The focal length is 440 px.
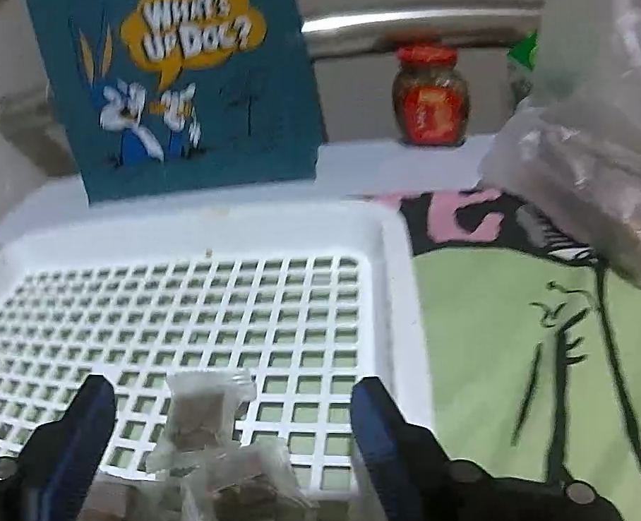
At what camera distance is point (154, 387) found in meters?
0.20

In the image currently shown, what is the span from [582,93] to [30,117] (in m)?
0.61

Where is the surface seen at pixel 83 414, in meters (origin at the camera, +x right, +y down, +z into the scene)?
(-0.054, 0.036, 0.085)

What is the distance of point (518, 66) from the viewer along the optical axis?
363 millimetres

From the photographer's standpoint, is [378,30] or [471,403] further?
[378,30]

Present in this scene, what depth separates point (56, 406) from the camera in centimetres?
18.7

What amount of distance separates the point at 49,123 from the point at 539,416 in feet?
1.98

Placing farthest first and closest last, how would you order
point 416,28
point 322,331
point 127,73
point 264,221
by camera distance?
point 416,28 → point 127,73 → point 264,221 → point 322,331

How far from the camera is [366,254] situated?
26.8 cm

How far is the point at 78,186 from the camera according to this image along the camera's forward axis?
0.48m

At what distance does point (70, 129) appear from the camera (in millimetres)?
389

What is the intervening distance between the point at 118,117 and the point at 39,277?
19.3cm

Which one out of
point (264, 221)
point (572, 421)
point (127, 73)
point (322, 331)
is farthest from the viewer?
point (127, 73)

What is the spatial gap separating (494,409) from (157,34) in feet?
1.32

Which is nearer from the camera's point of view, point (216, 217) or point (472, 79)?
point (216, 217)

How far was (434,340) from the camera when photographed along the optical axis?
22.1cm

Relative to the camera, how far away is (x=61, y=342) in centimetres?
22.9

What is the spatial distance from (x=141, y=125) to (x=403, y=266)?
31.7 cm

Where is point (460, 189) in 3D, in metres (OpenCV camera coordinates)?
(0.122, -0.060, 0.357)

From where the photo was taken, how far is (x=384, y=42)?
433 mm

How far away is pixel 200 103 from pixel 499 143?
0.893 ft

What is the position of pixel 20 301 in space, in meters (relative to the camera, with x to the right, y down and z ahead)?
(-0.223, 0.031, 0.268)

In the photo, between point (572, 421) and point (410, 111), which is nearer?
point (572, 421)
